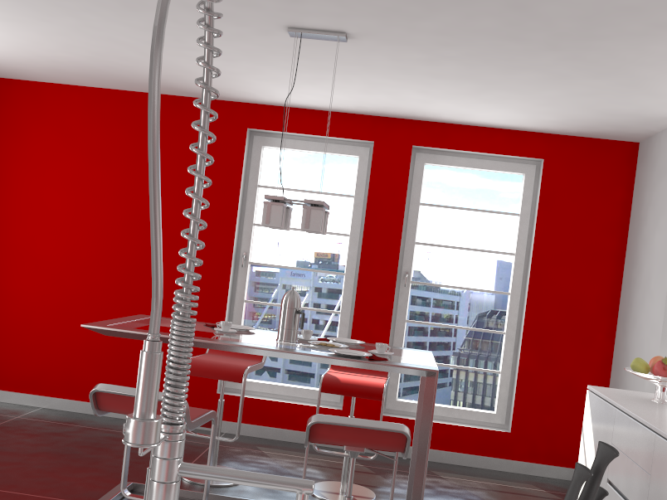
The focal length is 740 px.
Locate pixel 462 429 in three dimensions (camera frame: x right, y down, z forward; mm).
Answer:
(992, 1384, 5602)

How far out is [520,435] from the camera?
219 inches

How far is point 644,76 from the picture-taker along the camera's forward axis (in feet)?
12.8

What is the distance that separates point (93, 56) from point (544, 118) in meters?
3.08

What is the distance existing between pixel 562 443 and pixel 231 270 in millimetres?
2879

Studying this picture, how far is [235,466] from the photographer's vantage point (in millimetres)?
4884

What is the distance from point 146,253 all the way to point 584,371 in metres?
3.52

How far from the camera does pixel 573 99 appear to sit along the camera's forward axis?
178 inches

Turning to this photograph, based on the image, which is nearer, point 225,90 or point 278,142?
point 225,90

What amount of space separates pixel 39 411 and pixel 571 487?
543cm

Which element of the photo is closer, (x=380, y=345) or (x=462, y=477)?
(x=380, y=345)

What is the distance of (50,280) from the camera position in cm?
594

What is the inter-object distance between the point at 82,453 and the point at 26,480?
649mm

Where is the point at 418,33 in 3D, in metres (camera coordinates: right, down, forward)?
(0.42, -1.06, 3.65)

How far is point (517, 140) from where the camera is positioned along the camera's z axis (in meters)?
5.62

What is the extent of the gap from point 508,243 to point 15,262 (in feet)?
12.9

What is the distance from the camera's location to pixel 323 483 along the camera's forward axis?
4.68 meters

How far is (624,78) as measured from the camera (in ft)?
13.0

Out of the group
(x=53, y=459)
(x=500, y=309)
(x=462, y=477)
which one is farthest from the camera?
(x=500, y=309)

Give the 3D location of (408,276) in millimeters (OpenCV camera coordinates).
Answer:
(591, 210, 5778)

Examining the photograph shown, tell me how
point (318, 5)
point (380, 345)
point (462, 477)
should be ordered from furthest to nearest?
point (462, 477) → point (380, 345) → point (318, 5)

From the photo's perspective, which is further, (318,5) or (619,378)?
(619,378)

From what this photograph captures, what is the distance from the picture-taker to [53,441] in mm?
4984
